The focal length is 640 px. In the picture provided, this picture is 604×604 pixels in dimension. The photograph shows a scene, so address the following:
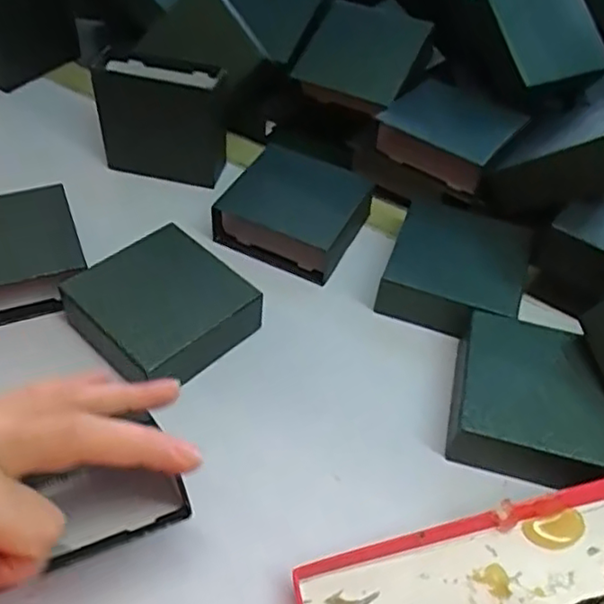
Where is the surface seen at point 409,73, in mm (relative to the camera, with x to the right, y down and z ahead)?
(89, -190, 535)

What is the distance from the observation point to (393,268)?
42.9cm

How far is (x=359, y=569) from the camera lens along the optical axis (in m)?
0.322

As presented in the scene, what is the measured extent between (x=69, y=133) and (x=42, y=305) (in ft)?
0.819

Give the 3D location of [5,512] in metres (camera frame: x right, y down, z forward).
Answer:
(-0.110, 0.079, 0.239)

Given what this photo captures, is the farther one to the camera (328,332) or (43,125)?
(43,125)

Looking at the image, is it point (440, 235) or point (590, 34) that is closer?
point (440, 235)

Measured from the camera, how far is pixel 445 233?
1.527ft

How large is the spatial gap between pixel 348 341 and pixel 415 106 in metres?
0.210

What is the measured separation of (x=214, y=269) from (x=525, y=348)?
0.200 metres

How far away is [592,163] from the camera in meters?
0.414

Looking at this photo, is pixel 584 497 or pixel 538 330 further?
pixel 538 330

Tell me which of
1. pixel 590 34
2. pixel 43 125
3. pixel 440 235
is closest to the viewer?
pixel 440 235

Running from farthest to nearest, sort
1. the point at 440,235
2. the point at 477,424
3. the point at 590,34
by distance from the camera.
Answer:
the point at 590,34 → the point at 440,235 → the point at 477,424

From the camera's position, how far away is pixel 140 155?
1.861ft

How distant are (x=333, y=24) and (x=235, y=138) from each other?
135mm

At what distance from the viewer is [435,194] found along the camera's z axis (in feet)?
1.655

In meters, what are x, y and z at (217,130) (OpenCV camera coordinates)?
(-0.073, -0.147, 0.551)

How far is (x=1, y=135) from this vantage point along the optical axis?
0.607m

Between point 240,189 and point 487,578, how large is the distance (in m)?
0.310

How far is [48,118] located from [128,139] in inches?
3.92

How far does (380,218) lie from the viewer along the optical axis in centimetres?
52.6

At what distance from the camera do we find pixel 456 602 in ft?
1.034
